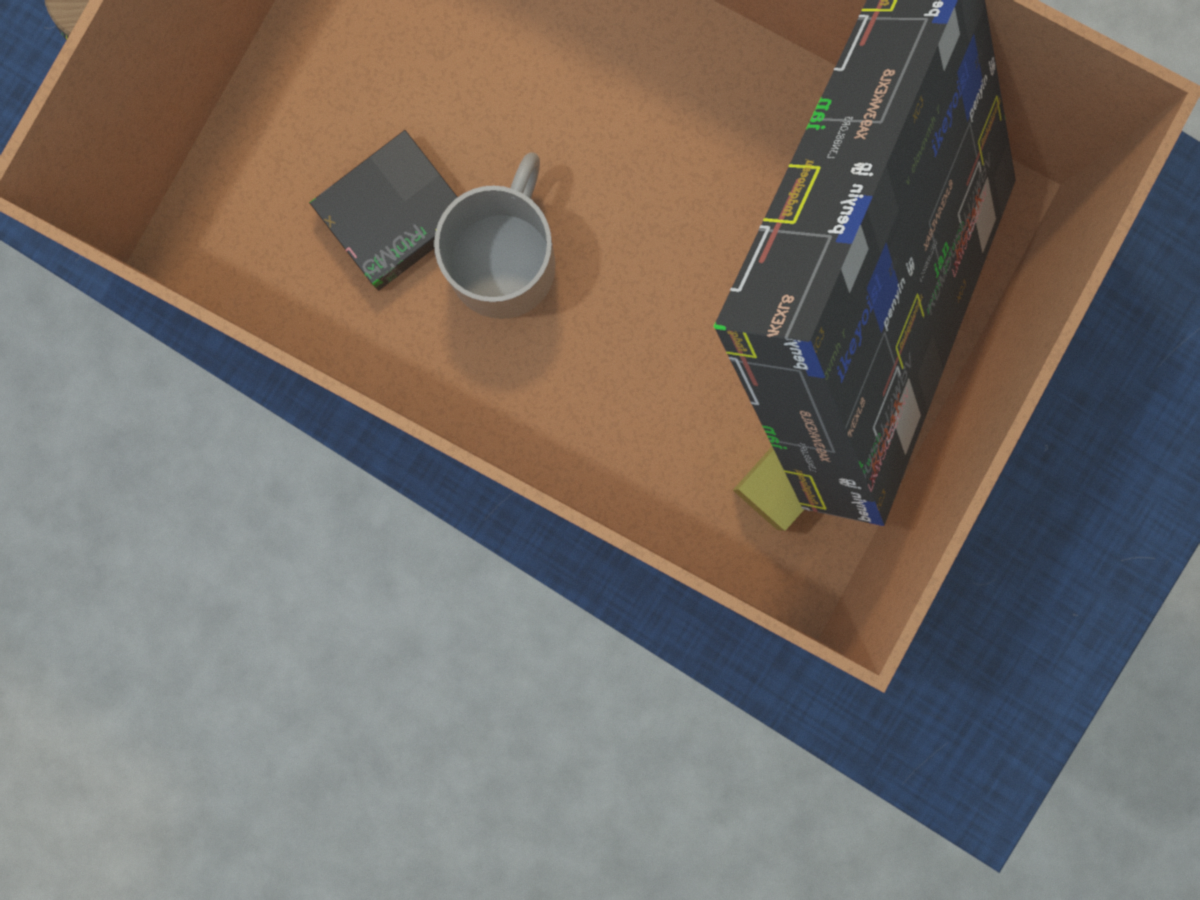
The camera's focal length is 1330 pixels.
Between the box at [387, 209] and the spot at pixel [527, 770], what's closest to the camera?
The box at [387, 209].
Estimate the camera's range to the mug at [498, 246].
Around 0.987 metres.
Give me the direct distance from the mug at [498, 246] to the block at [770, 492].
Around 0.272 metres.
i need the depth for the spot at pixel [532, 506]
Around 0.985 metres.
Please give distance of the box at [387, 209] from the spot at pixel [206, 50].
Around 0.166 metres.
